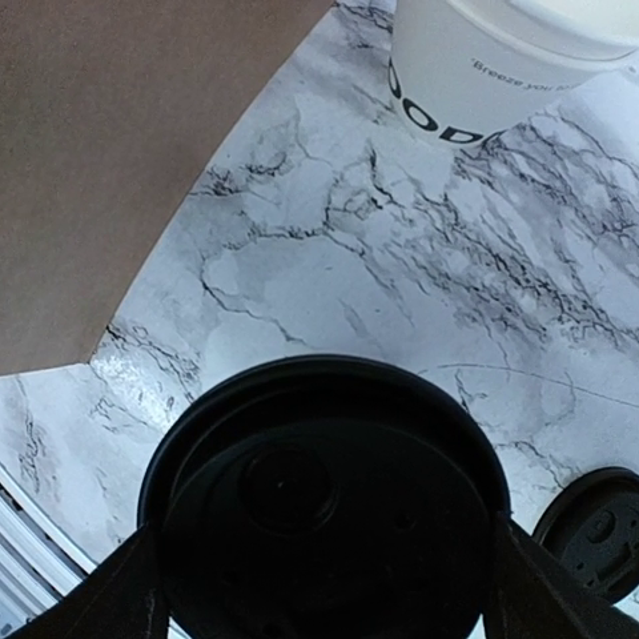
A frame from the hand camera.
Give the end-effector-frame move to the lidless white cup at (475, 65), all three parts. Write numbers in words. Answer: Five centimetres to the right, then ten centimetres up, then eight centimetres forward
